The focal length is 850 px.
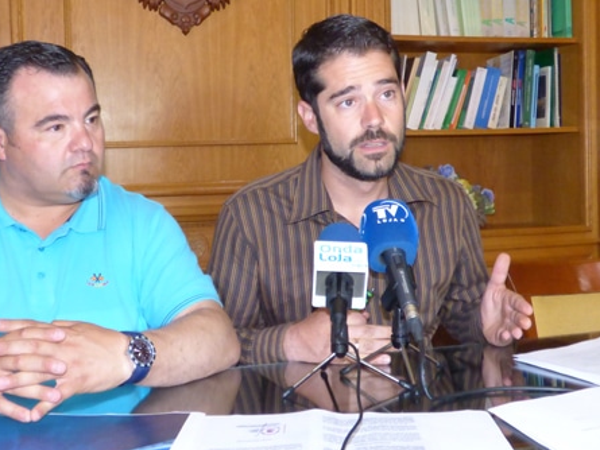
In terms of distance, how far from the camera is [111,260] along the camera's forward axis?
1.57m

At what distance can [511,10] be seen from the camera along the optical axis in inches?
124

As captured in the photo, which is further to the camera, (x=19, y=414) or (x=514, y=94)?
(x=514, y=94)

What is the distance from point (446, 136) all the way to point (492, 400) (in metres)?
2.32

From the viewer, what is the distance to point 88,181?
5.10 ft

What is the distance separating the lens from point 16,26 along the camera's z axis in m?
2.55

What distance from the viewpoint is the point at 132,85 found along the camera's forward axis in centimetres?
271

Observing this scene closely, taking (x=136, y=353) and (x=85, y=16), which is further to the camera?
(x=85, y=16)

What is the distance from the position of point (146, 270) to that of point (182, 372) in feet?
1.18

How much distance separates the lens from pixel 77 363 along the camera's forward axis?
1129 millimetres

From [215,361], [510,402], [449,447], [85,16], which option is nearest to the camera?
[449,447]

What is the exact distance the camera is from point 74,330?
1.17 m

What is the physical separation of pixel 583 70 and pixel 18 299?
236 cm

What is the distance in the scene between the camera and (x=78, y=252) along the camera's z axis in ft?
5.12

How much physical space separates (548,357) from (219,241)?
81 cm

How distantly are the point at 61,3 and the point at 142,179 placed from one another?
610 millimetres

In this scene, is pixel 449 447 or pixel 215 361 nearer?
pixel 449 447

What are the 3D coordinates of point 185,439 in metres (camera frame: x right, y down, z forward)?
(-0.13, 0.24, 0.93)

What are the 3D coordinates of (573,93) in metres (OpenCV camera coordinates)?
(1.03, -0.49, 3.20)

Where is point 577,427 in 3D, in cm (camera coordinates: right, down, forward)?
(31, 23, 98)

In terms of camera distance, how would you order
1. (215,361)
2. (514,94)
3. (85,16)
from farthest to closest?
1. (514,94)
2. (85,16)
3. (215,361)

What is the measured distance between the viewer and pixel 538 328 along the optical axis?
72.5 inches

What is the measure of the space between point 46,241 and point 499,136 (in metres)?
2.34
